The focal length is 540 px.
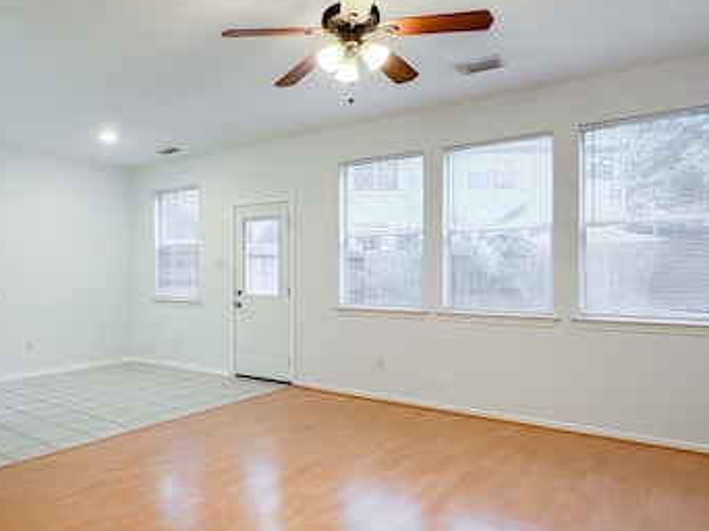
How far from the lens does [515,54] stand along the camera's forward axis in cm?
398

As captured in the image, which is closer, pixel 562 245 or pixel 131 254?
pixel 562 245

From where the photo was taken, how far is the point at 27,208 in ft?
19.7

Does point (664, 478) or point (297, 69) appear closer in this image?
point (297, 69)

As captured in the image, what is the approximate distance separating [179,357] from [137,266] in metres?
1.50

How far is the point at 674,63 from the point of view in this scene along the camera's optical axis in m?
4.31

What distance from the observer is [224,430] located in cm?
419

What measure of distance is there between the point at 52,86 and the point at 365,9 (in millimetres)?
2745

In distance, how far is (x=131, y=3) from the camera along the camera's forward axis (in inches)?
110

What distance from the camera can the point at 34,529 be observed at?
2394 millimetres

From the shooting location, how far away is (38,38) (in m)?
3.12

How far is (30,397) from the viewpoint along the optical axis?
4.90m

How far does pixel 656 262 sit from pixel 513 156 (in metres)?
1.34

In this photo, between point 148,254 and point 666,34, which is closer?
point 666,34

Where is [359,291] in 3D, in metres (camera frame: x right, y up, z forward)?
(-0.01, -0.27, 5.68)

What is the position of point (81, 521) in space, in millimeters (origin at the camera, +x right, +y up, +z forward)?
(-1403, -1313, 2522)

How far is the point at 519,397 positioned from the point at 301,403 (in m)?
1.92

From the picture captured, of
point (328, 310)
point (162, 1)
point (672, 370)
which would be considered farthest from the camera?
point (328, 310)

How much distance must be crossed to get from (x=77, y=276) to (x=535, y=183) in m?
5.48

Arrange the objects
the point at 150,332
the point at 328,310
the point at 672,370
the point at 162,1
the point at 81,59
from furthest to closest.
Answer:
the point at 150,332 → the point at 328,310 → the point at 672,370 → the point at 81,59 → the point at 162,1

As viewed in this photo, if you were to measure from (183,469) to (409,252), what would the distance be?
300 cm

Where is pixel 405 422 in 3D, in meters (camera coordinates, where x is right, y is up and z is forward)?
(0.37, -1.33, 4.69)

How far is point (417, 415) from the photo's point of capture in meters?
4.91
